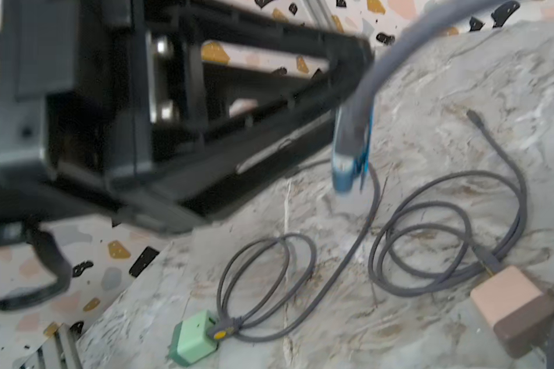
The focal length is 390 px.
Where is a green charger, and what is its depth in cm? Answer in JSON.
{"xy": [193, 338], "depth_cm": 40.9}
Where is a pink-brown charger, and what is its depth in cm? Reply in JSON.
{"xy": [511, 308], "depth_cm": 26.3}
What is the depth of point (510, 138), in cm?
42.1
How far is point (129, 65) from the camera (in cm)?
11.6
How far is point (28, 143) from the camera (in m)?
0.09
